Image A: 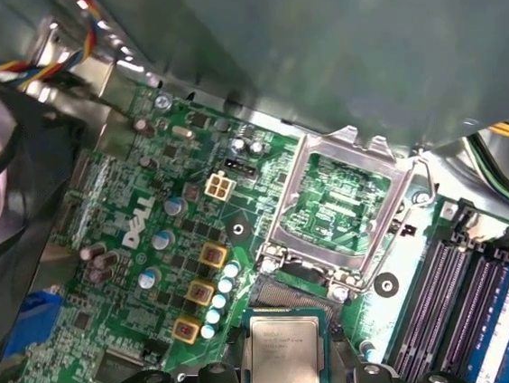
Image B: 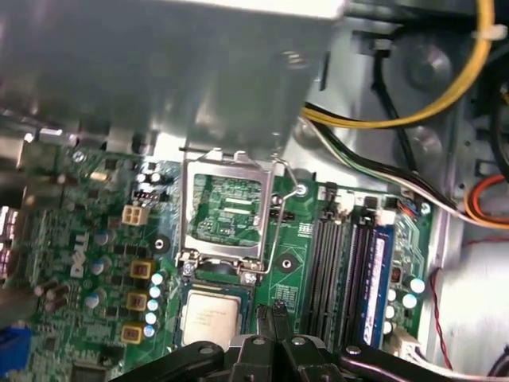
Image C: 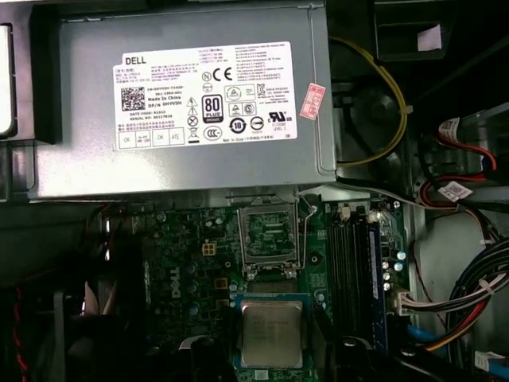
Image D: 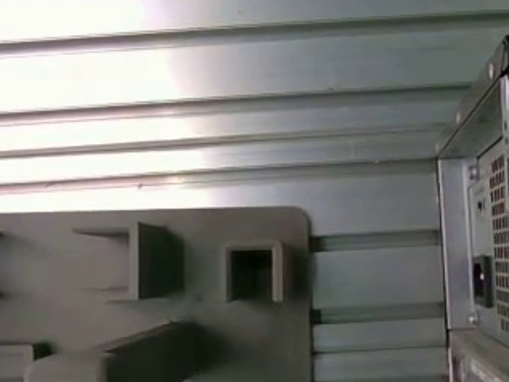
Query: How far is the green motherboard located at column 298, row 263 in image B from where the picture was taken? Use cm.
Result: 18.4 cm.
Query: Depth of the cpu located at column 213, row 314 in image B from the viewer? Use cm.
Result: 17.7 cm.
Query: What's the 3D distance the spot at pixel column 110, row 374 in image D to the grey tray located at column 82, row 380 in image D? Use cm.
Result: 0.9 cm.
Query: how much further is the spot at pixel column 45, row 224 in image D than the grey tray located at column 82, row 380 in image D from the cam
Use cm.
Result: 15.8 cm.
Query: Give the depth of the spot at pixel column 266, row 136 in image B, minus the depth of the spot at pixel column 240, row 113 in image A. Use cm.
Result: -5.9 cm.
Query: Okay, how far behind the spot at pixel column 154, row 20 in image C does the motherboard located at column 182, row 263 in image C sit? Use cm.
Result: 13.9 cm.
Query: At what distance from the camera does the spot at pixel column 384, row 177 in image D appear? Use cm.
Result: 34.6 cm.
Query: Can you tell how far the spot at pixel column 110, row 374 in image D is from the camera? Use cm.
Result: 21.4 cm.
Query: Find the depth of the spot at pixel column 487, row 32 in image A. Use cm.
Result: 6.5 cm.
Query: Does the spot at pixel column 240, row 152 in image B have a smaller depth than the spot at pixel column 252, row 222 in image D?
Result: Yep.
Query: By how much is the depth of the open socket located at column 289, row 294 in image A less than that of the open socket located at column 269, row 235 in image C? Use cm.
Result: 10.7 cm.
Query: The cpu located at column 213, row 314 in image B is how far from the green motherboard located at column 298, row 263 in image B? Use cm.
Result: 5.6 cm.
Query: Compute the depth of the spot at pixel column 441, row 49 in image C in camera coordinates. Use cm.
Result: 13.7 cm.
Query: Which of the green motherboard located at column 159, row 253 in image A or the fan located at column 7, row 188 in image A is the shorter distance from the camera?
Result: The fan.
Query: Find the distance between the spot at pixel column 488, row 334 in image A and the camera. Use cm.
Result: 15.0 cm.
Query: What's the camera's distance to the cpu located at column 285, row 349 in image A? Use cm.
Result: 15.5 cm.
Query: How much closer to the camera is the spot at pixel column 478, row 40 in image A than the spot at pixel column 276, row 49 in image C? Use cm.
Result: 6.7 cm.
